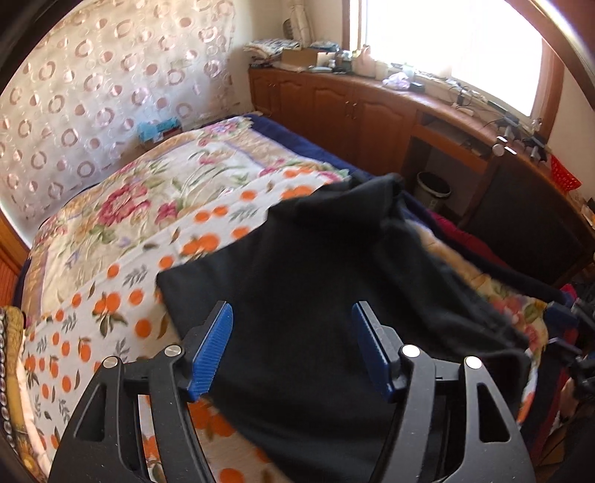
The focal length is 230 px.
Order the spot at column 322, row 112 and the spot at column 111, row 317 by distance to the camera: which is closest? Reply in plain English.
The spot at column 111, row 317.

How far is the spot at column 322, row 112 located from the spot at column 225, row 229, in meters? Reply in plain English.
roughly 1.325 m

what is distance of the spot at column 361, row 236 to the camera
Give it in meters. Reply in plain English.
Estimated at 0.196 m.

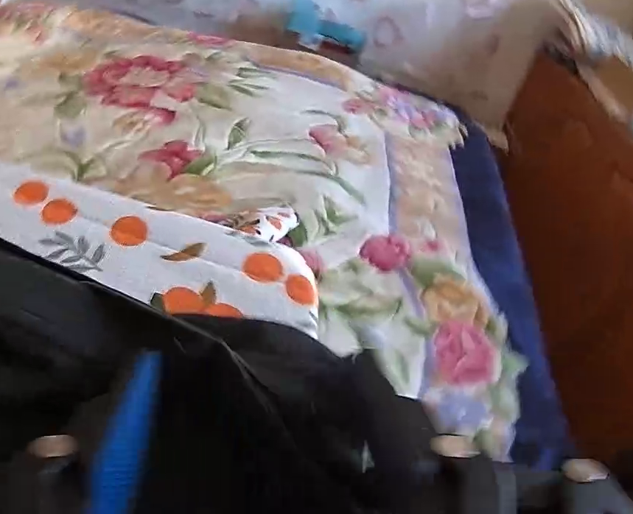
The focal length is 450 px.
Order the spot at column 112, row 425 and the spot at column 494, row 140 by distance to the camera: which is closest? Reply in plain English.
The spot at column 112, row 425.

How far is the spot at column 400, row 306 located from the spot at column 504, row 130, in meters? Reply in plain English.
roughly 1.453 m

what is distance of the spot at column 504, row 130 to the camera
Give it in meters. Reply in plain English.
Estimated at 1.750 m.

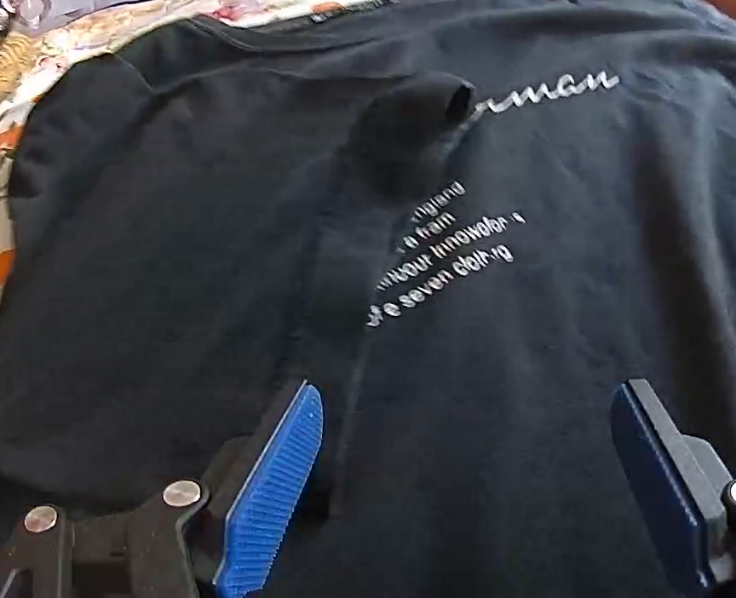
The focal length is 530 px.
Order the spot at column 113, row 101 and the spot at column 200, row 276 by distance to the camera: which is closest? Reply in plain English.
The spot at column 200, row 276.

How far is the spot at column 94, row 182 located from the spot at column 200, row 276, in meters? Reply in plain English.
roughly 0.076 m

what is distance of the spot at column 43, row 497 to the camera
Give it in meters. Reply in plain English.
Estimated at 0.119 m.

